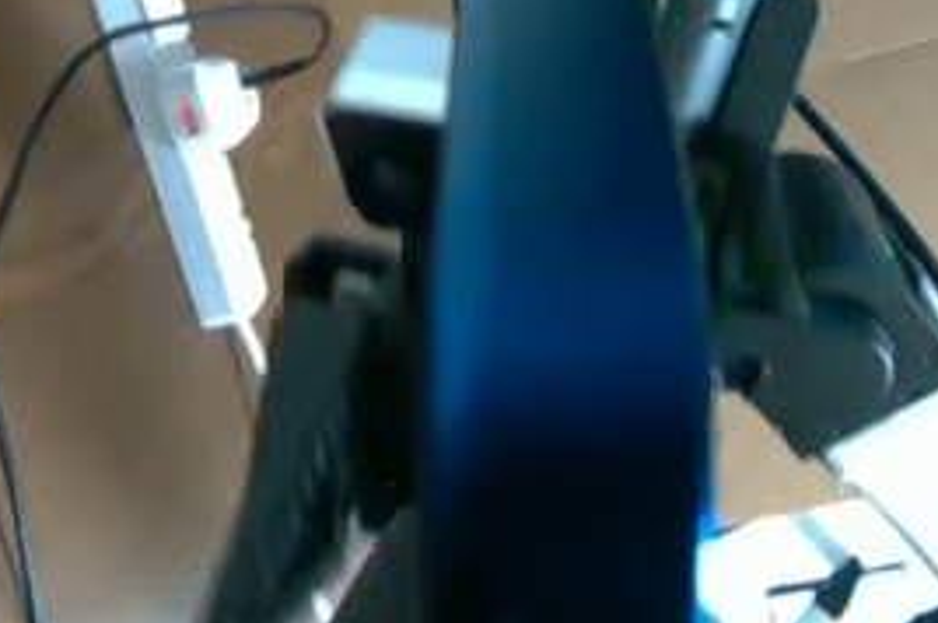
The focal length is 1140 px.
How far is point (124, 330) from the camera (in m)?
0.57
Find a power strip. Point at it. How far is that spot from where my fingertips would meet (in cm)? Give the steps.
Where the fingertips would meet: pixel (505, 569), depth ≈ 9.5 cm
Power strip: pixel (194, 166), depth ≈ 63.5 cm
Ahead = object depth − fingertip depth = 63.5 − 9.5 = 54.0 cm
Right of the fingertips ≈ -17.9 cm
Down from the fingertips ≈ -3.4 cm
Distance = √(ahead² + right² + down²) = √(54.0² + (-17.9)² + (-3.4)²) = 57.0 cm
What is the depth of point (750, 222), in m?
0.31
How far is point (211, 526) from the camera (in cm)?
60.8
